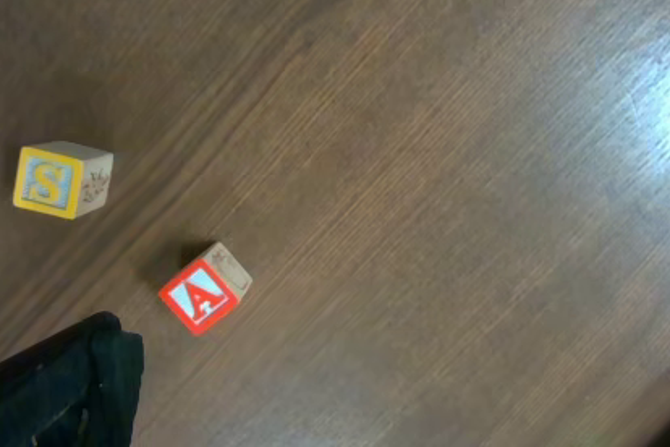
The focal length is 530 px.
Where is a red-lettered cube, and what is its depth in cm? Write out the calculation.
Pixel: (203, 293)
Edge pixels: (178, 315), (238, 263)
Size in pixels = √((238 - 178)² + (315 - 263)²) = 79 px
Actual size ≈ 3.9 cm
Distance from the camera = focal length · actual size / size in pixels = 530 · 3.9 / 79 = 26.2 cm
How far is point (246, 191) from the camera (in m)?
0.29
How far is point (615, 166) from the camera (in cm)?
29.1
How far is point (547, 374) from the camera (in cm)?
30.6
